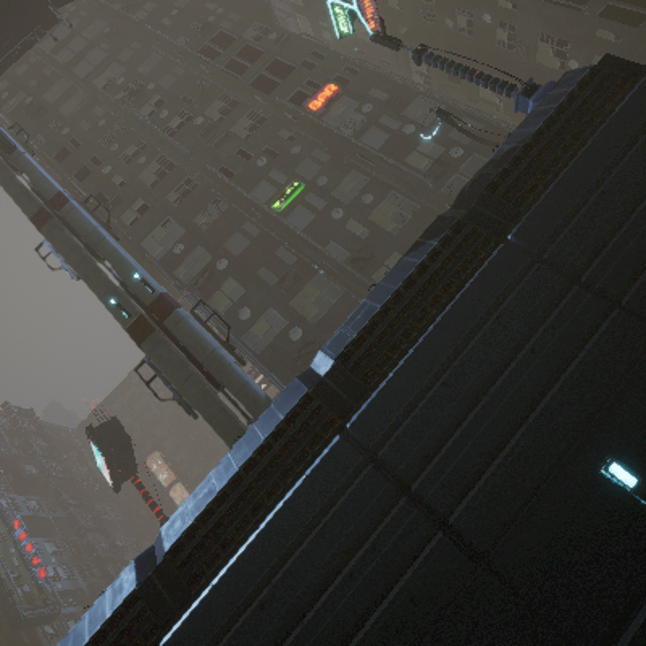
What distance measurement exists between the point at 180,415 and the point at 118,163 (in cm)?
5123

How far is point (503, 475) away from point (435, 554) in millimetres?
2048

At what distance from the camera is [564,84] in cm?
1458

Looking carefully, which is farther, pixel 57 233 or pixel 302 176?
pixel 302 176

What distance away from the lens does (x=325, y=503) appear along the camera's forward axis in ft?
38.1

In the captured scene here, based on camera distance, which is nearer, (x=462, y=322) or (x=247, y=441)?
(x=462, y=322)

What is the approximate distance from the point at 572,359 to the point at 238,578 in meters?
8.55

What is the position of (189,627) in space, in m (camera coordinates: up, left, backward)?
(-6.32, 2.83, -11.47)

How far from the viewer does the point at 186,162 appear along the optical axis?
31.5m

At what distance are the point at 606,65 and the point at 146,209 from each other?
79.5 feet

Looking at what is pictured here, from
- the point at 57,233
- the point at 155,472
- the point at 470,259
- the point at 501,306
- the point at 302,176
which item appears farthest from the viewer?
the point at 155,472

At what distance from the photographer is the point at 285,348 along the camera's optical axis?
24109 millimetres

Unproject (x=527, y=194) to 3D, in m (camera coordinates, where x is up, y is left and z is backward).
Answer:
(3.39, -5.30, -13.40)

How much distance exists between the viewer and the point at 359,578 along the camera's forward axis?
35.9 feet

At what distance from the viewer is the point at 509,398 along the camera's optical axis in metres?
11.3

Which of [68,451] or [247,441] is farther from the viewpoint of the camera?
[68,451]

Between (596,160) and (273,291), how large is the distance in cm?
1735

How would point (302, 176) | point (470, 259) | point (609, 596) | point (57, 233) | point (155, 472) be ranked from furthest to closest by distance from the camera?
point (155, 472) → point (302, 176) → point (57, 233) → point (470, 259) → point (609, 596)

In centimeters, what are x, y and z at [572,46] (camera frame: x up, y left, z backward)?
(1556, -1394, -2803)

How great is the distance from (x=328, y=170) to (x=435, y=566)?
2278cm

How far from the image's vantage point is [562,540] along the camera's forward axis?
34.3 feet

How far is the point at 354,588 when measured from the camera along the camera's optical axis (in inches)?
429

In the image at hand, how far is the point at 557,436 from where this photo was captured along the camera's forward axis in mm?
10854
